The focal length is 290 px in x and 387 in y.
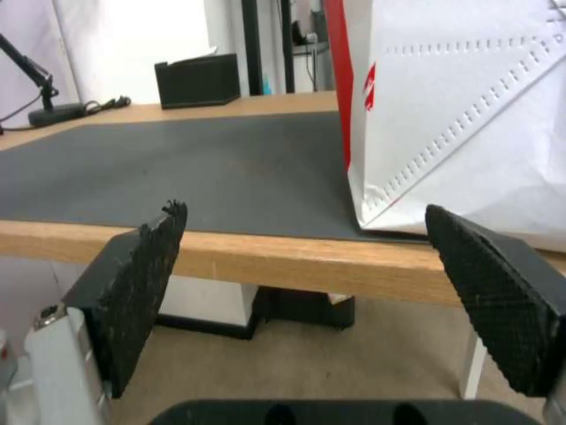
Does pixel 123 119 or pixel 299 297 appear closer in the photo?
pixel 123 119

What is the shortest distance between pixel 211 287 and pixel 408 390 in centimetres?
79.9

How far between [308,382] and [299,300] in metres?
0.268

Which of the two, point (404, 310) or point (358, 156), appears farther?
point (404, 310)

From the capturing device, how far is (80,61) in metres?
1.000

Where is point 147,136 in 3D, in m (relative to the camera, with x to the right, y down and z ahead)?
(-0.274, -0.112, 0.572)

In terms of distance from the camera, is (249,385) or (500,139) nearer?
(500,139)

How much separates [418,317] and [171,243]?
51.19 inches

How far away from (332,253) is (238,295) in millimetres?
1000

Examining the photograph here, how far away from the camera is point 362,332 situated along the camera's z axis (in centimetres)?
119.1

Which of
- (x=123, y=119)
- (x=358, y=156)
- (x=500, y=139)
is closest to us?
(x=500, y=139)

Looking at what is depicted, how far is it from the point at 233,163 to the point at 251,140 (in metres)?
0.088

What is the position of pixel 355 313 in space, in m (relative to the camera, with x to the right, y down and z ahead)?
(0.312, 0.341, 1.267)

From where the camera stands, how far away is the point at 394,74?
194 mm

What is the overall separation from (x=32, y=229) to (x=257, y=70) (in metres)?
0.819

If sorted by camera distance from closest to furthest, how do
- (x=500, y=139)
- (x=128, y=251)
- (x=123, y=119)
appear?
(x=128, y=251)
(x=500, y=139)
(x=123, y=119)

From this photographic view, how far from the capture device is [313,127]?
19.94 inches

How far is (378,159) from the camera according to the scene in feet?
0.707

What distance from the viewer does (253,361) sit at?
1.146m

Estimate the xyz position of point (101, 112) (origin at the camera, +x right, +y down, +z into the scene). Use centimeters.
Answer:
(-59.2, -23.8, 91.9)

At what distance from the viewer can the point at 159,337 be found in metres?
1.291

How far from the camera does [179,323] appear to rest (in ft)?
4.287

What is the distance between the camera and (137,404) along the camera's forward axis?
3.524 feet
